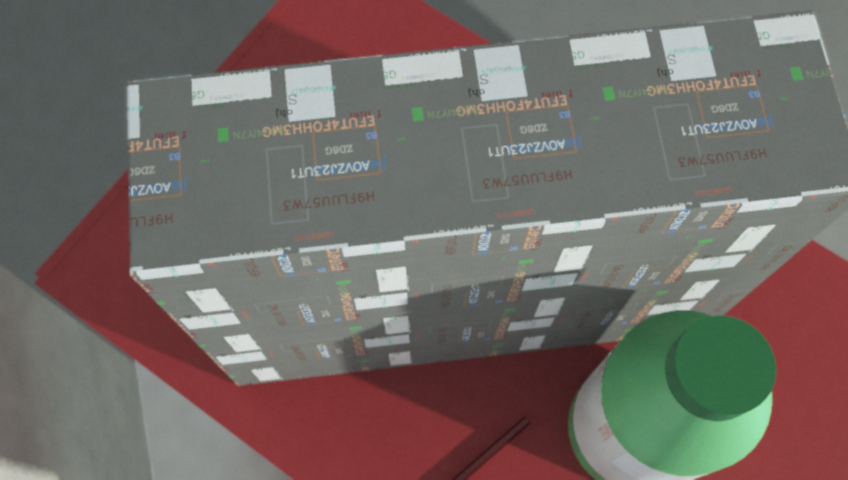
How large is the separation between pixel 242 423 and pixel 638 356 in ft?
0.592

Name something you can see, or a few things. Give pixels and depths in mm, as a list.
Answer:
- bottle [674, 399]: 291 mm

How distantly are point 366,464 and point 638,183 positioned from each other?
7.58 inches

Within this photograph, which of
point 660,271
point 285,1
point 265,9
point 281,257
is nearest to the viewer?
point 281,257

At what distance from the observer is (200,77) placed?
0.275 meters

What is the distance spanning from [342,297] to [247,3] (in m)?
1.587

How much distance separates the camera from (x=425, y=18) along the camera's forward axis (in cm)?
47.0

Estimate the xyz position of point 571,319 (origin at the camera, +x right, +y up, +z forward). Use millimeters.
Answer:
(58, -31, 366)

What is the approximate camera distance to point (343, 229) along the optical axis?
259mm

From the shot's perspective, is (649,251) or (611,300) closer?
(649,251)

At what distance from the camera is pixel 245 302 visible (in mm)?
292

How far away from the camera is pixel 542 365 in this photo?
1.348 ft

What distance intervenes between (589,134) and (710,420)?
96mm

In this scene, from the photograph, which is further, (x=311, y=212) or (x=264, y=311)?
(x=264, y=311)

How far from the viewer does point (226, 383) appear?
1.338 ft

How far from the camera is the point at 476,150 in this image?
268 millimetres

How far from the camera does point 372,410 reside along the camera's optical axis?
404 mm

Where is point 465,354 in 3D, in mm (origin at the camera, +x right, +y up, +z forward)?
(18, -49, 403)
